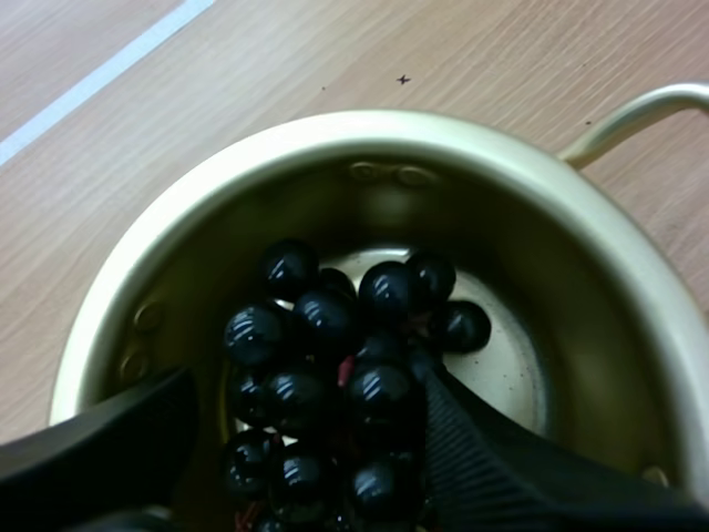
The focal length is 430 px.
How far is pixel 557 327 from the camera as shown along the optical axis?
0.14 metres

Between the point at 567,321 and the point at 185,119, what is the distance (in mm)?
188

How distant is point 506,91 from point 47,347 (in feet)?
0.78

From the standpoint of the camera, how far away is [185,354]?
0.15m

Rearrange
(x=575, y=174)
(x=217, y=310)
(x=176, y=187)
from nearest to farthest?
1. (x=575, y=174)
2. (x=176, y=187)
3. (x=217, y=310)

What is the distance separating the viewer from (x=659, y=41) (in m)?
0.17

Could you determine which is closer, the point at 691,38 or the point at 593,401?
the point at 593,401

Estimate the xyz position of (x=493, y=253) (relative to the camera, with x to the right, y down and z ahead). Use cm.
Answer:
(4.5, -0.5, 14.3)

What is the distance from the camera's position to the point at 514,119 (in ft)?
0.59

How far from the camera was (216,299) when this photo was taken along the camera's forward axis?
14.7cm

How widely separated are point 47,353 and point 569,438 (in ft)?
0.73

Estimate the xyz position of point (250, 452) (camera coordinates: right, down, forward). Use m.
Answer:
(-0.030, 0.052, 0.123)

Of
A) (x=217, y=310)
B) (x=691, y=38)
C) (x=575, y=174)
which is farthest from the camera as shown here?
(x=691, y=38)

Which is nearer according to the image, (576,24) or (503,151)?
(503,151)

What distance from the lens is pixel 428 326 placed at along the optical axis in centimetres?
13.4

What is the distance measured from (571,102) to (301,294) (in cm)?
13.8

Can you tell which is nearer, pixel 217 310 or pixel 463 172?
pixel 463 172

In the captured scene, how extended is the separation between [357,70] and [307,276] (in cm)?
11.4

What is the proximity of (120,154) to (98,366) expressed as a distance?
5.26 inches

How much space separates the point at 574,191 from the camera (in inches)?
3.84

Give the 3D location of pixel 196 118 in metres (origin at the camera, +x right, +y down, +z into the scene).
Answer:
(-0.078, -0.073, 0.206)

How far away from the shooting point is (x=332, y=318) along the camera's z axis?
4.74 inches

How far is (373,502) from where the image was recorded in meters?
0.10
